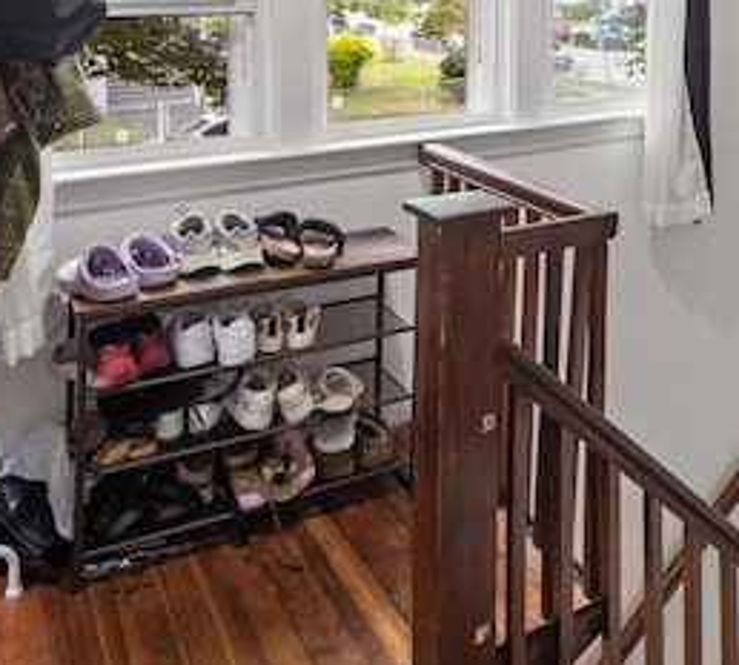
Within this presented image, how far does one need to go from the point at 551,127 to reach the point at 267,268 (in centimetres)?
124

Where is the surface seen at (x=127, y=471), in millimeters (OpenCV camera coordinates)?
(-573, 327, 2770)

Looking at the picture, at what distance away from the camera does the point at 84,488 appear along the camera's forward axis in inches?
103

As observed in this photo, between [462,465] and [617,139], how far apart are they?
203 centimetres

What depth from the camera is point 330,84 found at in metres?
3.23

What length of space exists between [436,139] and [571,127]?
559 millimetres

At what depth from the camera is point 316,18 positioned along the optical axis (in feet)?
10.1

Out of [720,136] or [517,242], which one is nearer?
[517,242]

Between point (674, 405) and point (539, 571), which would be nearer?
point (539, 571)

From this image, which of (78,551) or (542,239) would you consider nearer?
(542,239)

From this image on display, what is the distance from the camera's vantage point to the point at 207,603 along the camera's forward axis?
8.32ft

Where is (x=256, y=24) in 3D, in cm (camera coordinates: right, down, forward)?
(-32, -90, 304)

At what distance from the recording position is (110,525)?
2.66m

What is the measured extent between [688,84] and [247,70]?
5.01ft

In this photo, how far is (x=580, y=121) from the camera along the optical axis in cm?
352

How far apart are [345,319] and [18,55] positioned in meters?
1.45

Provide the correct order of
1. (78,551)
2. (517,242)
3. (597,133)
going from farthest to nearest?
(597,133)
(78,551)
(517,242)

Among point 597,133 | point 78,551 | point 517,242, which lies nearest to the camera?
point 517,242

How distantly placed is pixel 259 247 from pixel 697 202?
5.60 ft

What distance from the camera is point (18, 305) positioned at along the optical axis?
8.31 ft

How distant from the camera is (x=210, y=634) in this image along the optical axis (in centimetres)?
242

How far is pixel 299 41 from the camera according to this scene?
120 inches

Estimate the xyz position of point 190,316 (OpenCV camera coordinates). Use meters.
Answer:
(-0.43, -0.05, 2.77)
